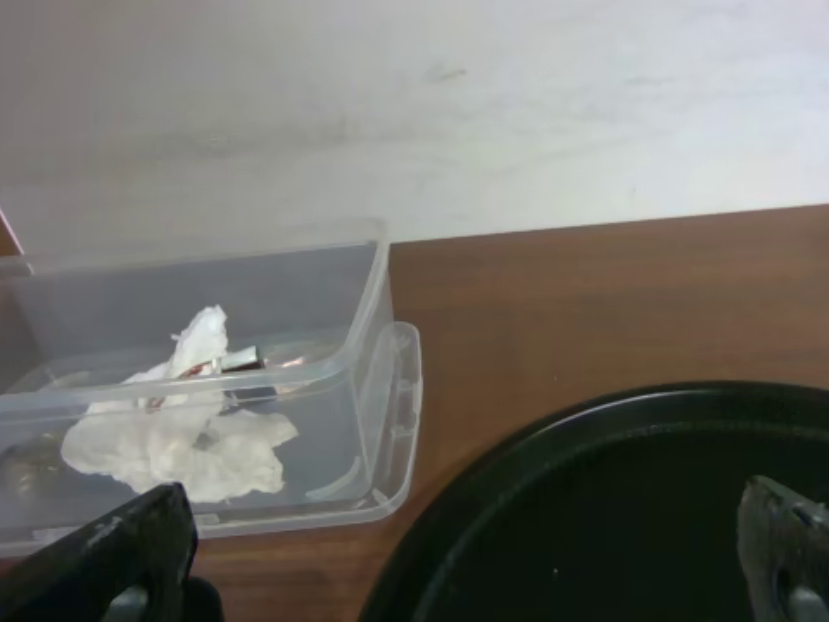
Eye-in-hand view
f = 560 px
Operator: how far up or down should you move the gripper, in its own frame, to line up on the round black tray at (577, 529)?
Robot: 14.9 centimetres down.
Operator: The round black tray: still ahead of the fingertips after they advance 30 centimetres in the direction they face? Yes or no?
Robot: No.
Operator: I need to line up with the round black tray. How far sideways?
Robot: 5.4 centimetres to the right.
